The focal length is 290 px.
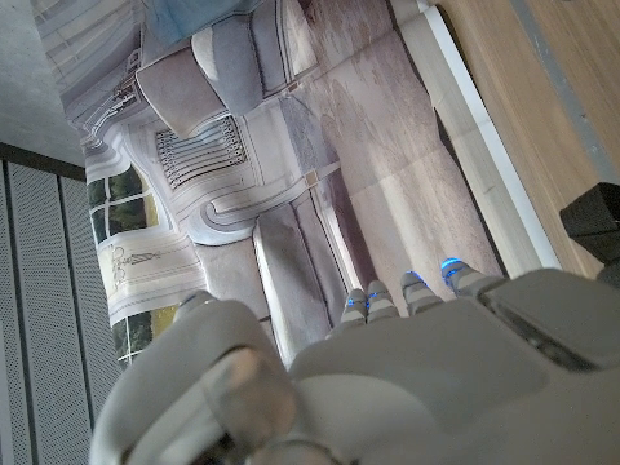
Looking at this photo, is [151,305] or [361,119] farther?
[151,305]

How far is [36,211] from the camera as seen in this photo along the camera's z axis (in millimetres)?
1252

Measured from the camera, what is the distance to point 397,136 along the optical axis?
480mm

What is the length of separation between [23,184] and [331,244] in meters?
1.501

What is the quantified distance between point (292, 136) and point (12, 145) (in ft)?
4.778

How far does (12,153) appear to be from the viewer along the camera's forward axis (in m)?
1.246

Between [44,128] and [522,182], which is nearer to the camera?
[522,182]

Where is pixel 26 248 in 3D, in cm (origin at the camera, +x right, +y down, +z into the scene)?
(-118.1, 6.3, 116.3)

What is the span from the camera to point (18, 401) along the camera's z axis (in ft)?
3.163

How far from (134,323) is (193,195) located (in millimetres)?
291

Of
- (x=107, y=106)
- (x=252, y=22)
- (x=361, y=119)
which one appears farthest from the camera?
(x=107, y=106)

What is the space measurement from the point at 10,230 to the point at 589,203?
1684 millimetres

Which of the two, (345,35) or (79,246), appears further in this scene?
(79,246)

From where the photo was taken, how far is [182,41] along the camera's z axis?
2.126 feet

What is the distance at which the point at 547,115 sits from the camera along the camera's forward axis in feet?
0.964

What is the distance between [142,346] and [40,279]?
0.958m

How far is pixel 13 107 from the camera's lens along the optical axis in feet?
3.629

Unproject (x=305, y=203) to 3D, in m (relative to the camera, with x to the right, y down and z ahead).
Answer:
(-0.009, -0.051, 0.556)

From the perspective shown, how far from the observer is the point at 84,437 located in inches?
42.54

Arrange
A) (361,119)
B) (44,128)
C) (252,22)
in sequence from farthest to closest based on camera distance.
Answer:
(44,128) → (252,22) → (361,119)

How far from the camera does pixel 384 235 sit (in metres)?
0.477

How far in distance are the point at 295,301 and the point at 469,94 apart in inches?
16.44

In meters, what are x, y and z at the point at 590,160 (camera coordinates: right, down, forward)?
(0.241, -0.056, 0.255)
